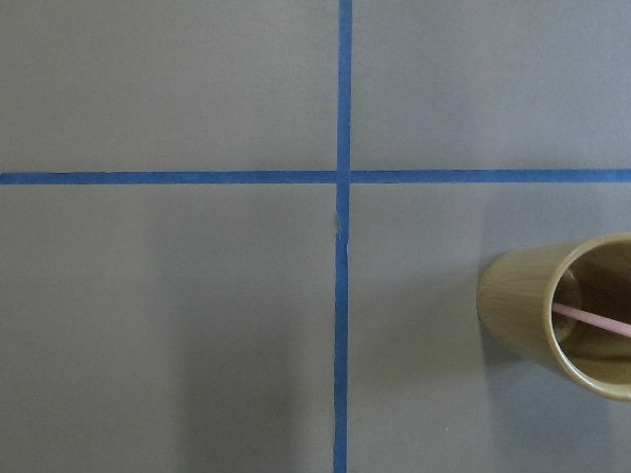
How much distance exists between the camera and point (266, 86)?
1.287 ft

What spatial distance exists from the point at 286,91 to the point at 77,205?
0.192m

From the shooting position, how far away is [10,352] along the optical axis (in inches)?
15.46

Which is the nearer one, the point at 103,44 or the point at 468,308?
the point at 468,308

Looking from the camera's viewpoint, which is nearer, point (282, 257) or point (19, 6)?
point (282, 257)

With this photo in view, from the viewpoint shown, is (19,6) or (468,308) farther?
(19,6)

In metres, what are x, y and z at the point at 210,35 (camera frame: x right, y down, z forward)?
(-0.085, -0.163, 0.397)

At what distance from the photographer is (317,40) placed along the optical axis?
1.285 feet

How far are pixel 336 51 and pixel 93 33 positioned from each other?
201 millimetres

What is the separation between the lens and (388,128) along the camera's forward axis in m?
0.385

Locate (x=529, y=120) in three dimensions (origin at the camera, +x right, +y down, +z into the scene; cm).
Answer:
(16.5, -9.0, 37.8)

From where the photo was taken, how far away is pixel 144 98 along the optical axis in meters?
0.398

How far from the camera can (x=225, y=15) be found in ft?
1.304

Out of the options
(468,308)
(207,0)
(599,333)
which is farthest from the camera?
(207,0)

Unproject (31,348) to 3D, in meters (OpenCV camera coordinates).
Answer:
(-0.228, 0.090, 0.392)

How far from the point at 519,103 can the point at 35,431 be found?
1.507ft

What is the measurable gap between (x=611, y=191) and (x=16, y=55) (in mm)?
489

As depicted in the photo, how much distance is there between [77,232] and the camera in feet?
1.295

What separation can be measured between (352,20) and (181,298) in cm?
25.9

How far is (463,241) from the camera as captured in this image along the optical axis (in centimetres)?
37.6

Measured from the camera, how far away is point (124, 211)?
0.393 meters

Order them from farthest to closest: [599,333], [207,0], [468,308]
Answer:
[207,0] → [468,308] → [599,333]

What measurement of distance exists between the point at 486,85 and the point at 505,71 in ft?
0.060
